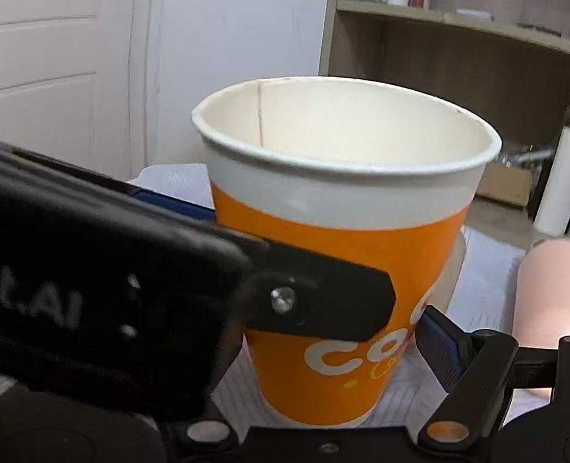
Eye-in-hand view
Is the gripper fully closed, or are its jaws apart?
Its jaws are apart, with a cup between them.
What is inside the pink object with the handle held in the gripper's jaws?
The held object is a paper cup without a handle, and it isn't pink.
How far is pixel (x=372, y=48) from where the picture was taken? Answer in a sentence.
The estimated depth of pixel (x=372, y=48) from the camera is 74.4 cm.
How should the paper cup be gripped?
Gently, so its thin sides don't crush.
